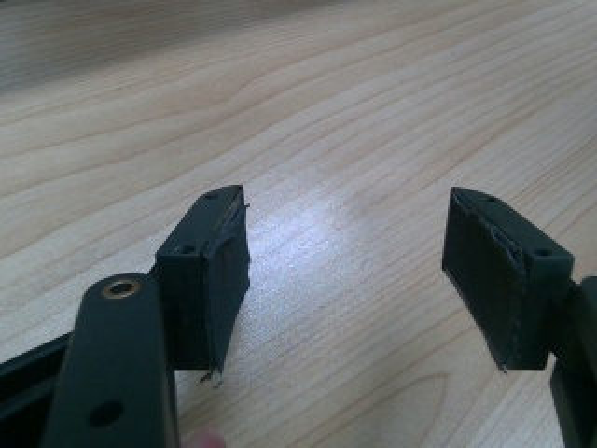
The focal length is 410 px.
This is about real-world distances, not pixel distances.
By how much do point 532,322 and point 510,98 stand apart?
0.155 m

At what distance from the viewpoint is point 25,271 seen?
0.370 feet

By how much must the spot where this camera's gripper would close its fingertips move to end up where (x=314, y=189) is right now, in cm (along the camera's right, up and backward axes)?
(-0.5, 0.8, -3.7)

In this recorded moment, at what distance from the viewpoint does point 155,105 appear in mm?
148

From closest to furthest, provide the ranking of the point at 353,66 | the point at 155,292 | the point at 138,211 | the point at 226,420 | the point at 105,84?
1. the point at 155,292
2. the point at 226,420
3. the point at 138,211
4. the point at 105,84
5. the point at 353,66

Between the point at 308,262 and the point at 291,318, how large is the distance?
0.019m

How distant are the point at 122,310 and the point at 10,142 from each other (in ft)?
0.313

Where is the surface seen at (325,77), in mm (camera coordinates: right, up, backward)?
(12, 63, -172)

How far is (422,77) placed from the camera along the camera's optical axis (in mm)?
186

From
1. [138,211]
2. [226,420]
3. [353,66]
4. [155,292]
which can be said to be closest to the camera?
[155,292]

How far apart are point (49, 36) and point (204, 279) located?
5.24 inches

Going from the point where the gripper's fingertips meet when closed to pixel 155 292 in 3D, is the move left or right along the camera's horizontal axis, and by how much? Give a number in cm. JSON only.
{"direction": "left", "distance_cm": 3.6}

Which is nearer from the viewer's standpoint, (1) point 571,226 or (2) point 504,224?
(2) point 504,224

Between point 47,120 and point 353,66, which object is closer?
point 47,120

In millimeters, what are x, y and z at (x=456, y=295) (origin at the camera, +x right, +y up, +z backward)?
(54, -24, -134)

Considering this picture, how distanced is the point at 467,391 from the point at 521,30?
0.208 metres

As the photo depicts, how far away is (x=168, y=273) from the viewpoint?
0.075 meters

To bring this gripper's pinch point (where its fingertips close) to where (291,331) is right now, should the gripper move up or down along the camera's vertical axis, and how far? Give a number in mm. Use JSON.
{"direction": "down", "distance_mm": 36}

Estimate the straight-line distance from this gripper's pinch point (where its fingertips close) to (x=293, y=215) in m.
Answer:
0.032

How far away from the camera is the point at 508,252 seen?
0.077 metres

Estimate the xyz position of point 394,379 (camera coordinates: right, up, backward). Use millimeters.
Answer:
(28, -46, -117)

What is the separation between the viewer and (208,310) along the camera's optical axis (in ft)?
0.250

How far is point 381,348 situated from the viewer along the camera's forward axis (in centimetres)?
12.1

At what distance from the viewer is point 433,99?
0.590 feet

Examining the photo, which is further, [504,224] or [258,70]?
[258,70]

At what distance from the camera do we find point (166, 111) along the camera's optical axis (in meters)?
0.147

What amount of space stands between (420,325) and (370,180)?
0.183 feet
